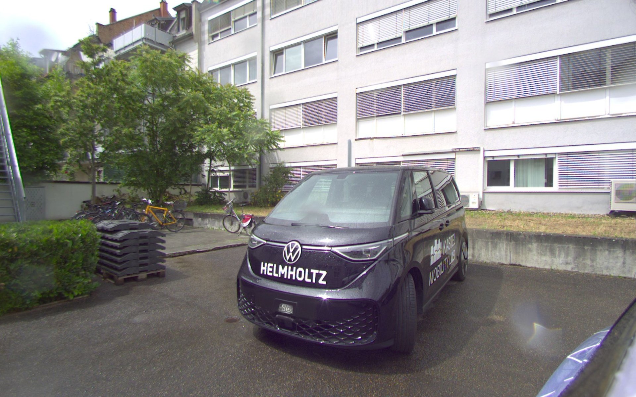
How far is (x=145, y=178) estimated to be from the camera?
1462 cm

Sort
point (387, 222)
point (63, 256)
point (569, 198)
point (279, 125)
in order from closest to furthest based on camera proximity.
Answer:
point (387, 222), point (63, 256), point (569, 198), point (279, 125)

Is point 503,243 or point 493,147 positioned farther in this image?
point 493,147

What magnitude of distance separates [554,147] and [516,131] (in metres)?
1.22

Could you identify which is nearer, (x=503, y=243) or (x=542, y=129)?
(x=503, y=243)

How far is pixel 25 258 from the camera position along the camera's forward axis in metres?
4.14

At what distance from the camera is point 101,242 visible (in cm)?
590

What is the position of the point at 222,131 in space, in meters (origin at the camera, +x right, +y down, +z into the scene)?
(-3.58, -2.38, 12.92)

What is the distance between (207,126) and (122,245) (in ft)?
26.0

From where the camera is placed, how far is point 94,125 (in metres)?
11.8

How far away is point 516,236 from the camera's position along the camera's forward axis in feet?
21.9

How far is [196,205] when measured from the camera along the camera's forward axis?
49.1 ft

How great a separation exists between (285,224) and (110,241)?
3767 millimetres

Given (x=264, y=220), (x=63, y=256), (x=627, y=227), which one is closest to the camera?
(x=264, y=220)

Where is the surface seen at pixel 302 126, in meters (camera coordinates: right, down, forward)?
(-0.58, -3.32, 16.68)

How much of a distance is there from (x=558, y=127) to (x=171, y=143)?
1455 centimetres

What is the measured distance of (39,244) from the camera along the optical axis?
428 centimetres

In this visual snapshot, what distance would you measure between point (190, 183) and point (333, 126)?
8.26 m

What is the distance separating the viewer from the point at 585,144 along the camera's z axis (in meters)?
10.3

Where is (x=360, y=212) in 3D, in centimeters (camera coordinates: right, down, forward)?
(74, 27, 514)

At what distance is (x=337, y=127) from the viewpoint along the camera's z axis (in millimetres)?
15567

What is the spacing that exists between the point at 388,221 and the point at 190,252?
6.16m

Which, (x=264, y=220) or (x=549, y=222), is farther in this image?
(x=549, y=222)
